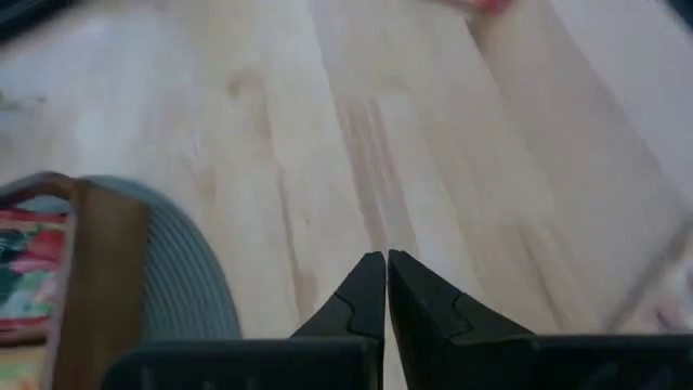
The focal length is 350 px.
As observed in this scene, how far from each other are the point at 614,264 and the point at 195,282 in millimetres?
218

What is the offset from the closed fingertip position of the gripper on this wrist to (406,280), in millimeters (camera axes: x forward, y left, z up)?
(-27, -3, 0)

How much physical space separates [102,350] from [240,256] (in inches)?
3.52

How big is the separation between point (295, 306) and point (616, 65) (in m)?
0.207

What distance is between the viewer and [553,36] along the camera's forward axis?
0.192 m

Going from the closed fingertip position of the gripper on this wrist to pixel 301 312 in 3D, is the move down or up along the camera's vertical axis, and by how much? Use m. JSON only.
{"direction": "down", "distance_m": 0.042}

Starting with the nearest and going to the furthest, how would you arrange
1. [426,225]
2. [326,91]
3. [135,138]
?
[426,225], [326,91], [135,138]

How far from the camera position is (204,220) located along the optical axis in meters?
0.228

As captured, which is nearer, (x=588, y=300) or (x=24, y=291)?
(x=588, y=300)

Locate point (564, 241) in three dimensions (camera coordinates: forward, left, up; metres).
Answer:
(0.157, -0.097, -0.019)

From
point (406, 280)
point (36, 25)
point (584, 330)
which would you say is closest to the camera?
point (406, 280)

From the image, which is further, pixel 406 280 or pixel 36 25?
pixel 36 25

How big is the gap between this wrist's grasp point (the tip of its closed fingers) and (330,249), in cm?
8.6

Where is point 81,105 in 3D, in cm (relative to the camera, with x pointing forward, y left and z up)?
(31.9, 24.6, 8.5)

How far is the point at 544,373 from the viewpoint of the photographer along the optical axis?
36 mm

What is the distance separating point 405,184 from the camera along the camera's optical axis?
0.627ft

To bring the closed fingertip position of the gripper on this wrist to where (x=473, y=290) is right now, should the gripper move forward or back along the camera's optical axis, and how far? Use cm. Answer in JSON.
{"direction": "forward", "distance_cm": 5.3}

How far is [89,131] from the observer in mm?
302

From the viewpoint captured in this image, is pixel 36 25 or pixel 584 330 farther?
pixel 36 25

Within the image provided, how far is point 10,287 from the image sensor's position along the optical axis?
0.188 meters

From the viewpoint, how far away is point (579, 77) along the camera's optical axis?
0.591 feet

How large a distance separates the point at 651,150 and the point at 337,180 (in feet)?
0.502

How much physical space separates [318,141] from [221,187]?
0.073m

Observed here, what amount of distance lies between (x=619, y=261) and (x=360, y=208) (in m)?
0.121

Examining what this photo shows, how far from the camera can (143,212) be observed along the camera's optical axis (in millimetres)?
240

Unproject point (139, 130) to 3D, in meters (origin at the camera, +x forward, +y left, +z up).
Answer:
(0.280, 0.169, 0.054)

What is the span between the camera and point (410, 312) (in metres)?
0.078
